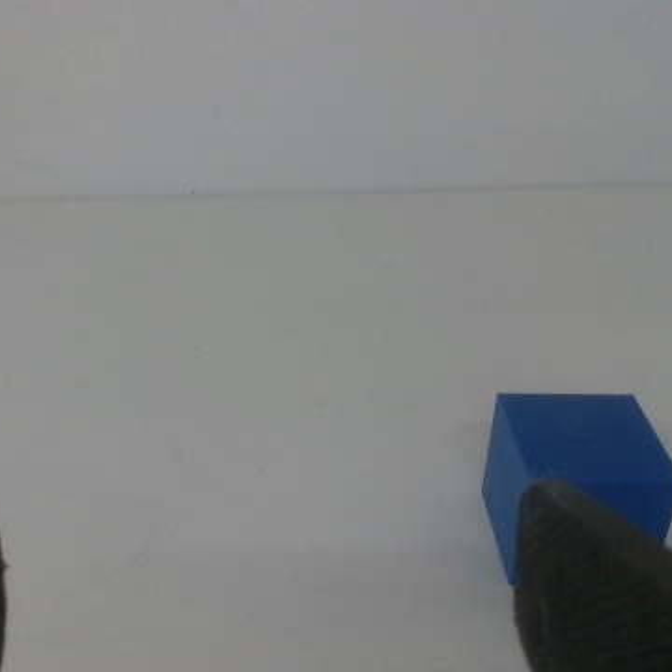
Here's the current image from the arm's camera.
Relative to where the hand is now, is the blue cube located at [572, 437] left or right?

Right.

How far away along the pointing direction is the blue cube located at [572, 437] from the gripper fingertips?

0.167 meters.

